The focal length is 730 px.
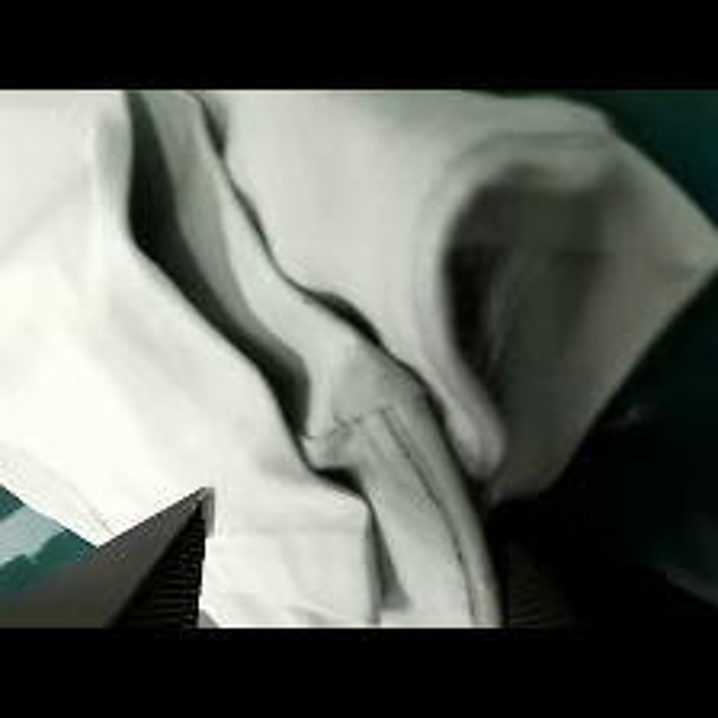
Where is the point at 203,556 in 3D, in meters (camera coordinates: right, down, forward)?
(-0.023, 0.033, 0.156)

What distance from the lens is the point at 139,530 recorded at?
138 mm

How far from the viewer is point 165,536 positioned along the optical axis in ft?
0.443

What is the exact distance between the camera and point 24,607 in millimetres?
107

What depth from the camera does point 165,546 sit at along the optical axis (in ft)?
0.433

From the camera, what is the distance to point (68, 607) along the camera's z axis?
4.19 inches

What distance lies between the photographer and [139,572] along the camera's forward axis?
122mm

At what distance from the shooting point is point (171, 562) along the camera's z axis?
135 mm

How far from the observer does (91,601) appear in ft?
0.358

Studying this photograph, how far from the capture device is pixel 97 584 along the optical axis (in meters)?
0.114
